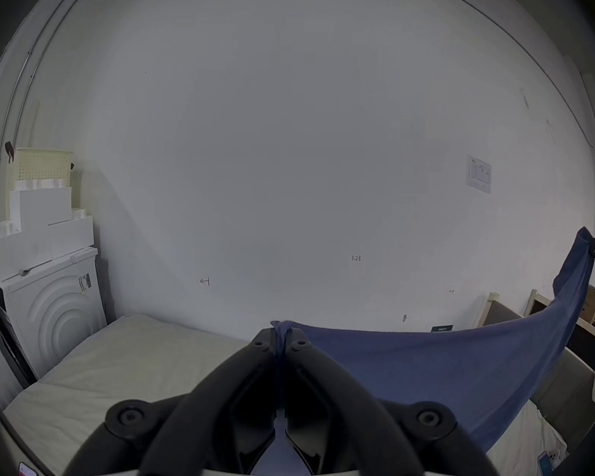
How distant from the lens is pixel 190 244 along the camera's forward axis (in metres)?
0.863

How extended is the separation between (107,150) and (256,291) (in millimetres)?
1094

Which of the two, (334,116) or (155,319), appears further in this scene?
(155,319)

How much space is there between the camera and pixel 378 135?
804 millimetres

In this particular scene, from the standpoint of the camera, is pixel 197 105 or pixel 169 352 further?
pixel 197 105

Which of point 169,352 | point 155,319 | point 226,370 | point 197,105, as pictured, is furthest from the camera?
point 155,319

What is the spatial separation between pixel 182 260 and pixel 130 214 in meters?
0.373

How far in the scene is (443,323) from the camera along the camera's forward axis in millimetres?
984

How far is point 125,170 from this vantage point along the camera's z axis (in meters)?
0.785

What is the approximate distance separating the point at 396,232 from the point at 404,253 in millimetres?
112

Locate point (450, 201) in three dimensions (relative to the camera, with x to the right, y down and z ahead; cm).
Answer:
(74.7, -17.3, 86.4)

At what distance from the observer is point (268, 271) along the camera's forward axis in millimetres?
892

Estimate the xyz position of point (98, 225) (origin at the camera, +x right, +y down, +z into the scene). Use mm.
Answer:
(-1094, -67, 827)

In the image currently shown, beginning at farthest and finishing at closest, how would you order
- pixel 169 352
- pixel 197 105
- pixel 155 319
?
pixel 155 319, pixel 197 105, pixel 169 352

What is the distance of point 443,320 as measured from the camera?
980 mm

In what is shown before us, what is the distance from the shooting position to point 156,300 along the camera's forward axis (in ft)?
2.971

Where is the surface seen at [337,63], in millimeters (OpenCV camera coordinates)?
(196, -778, 732)

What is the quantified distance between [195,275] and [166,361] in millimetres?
407

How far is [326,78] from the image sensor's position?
74.9 centimetres

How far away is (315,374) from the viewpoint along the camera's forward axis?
69 mm

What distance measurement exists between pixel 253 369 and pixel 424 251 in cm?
104.0

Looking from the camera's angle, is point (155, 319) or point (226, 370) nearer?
point (226, 370)

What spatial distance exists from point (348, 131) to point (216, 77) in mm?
635
